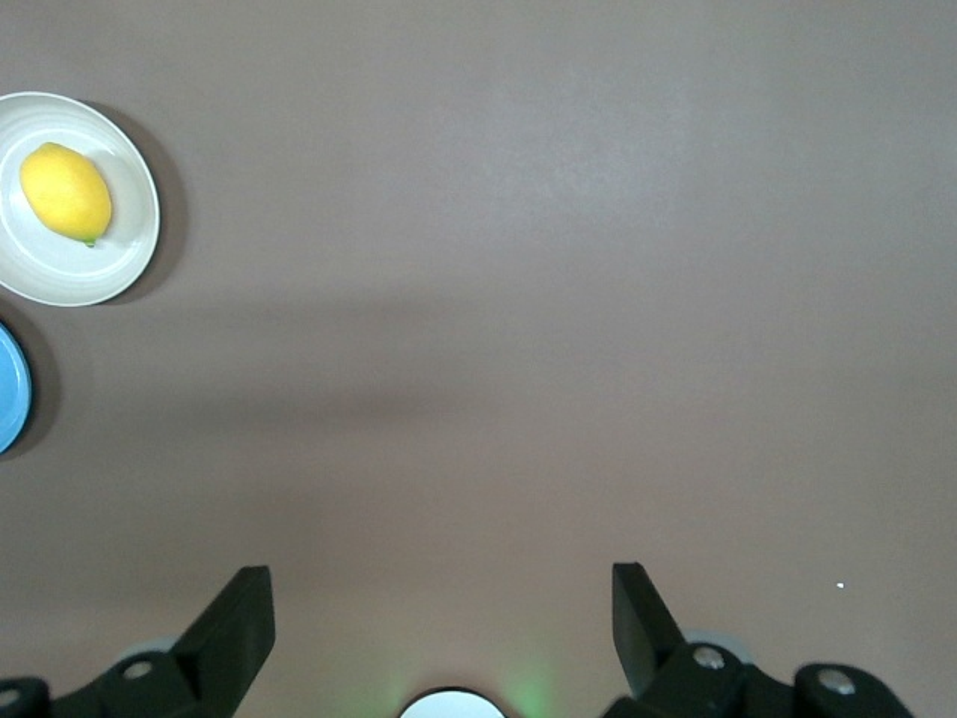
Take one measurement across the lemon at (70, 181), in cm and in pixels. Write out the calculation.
True size ≈ 7.4 cm
Endpoints: (48, 227), (84, 155)
Size in the image = √((84 - 48)² + (227 - 155)²) = 80 px
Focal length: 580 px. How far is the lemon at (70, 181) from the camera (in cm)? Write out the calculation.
Depth = focal length × true size / size in the image = 580 × 7.4 / 80 = 53.6 cm
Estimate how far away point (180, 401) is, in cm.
62.9
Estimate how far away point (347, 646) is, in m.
0.70
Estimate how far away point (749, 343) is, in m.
0.62
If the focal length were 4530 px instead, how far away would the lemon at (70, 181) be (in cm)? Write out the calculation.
Depth = focal length × true size / size in the image = 4530 × 7.4 / 80 = 419.0 cm
